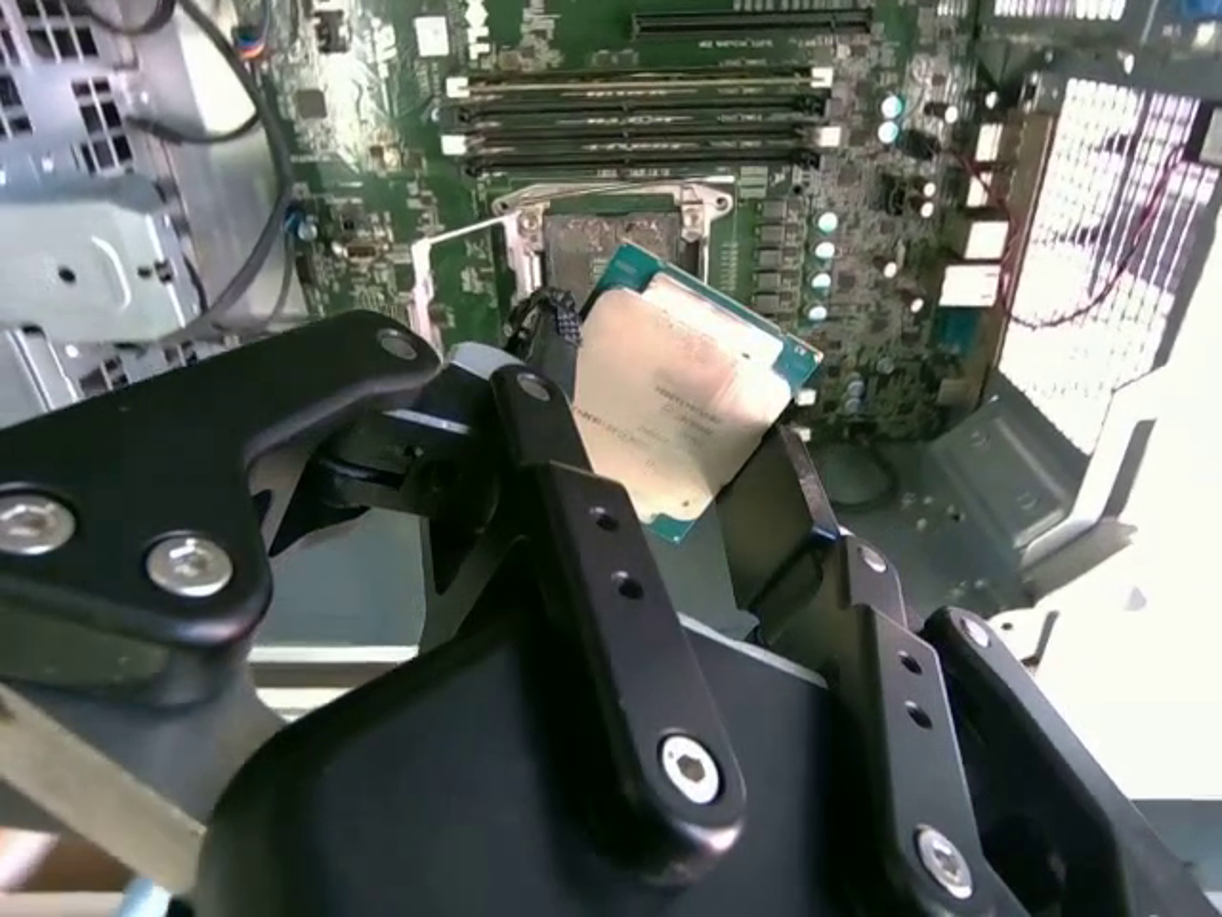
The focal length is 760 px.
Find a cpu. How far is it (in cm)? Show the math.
Position in the image: (678, 392)
Endpoints: (581, 337), (753, 452)
Size in the image = √((753 − 581)² + (452 − 337)²) = 207 px
True size ≈ 4.3 cm
Depth = focal length × true size ÷ size in the image = 760 × 4.3 ÷ 207 = 15.8 cm
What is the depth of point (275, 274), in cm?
35.7
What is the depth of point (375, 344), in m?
0.105
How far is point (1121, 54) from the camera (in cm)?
22.8
